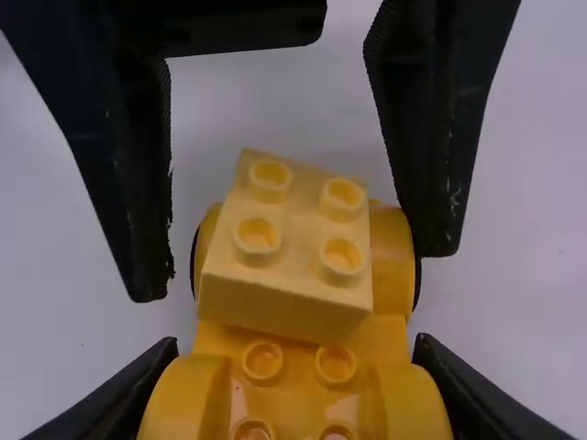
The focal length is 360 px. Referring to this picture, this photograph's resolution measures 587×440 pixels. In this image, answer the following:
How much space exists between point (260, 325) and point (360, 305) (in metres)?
0.02

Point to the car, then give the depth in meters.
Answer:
(298, 399), 0.072 meters

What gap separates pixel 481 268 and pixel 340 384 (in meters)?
0.07

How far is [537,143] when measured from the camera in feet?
0.53

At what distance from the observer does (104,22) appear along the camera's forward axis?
0.07 meters

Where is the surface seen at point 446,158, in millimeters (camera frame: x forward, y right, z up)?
(77, 32, 14)

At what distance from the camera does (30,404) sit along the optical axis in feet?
0.32

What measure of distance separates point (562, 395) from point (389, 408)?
6.2 centimetres

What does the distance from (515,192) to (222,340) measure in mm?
127

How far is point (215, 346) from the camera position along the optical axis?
0.08m

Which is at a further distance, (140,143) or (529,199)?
(529,199)

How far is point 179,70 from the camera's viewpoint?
0.23 m

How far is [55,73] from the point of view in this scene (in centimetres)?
6.2

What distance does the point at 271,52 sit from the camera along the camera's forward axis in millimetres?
235

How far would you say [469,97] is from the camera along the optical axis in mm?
72

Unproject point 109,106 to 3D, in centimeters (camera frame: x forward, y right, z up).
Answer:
(6.6, -3.4, 2.2)

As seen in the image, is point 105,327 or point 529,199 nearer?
point 105,327

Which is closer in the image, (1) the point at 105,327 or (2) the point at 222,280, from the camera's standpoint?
(2) the point at 222,280
